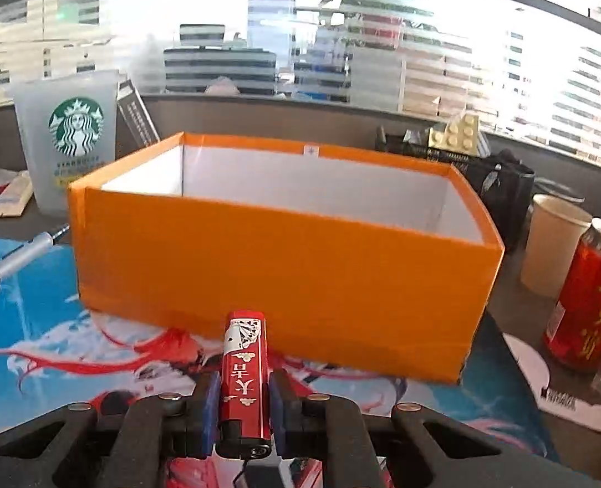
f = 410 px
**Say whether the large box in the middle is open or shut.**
The large box is open at the top.

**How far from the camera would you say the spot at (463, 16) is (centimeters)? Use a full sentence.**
The distance from the camera to the spot at (463, 16) is 47.4 centimetres.

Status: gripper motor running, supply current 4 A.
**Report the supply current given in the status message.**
The supply current is 4 A.

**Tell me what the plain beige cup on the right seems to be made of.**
It seems to be made of paper or thin card.

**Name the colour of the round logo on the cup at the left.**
The round logo is green.

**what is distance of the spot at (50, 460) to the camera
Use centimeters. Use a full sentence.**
The spot at (50, 460) is at a depth of 5.6 centimetres.

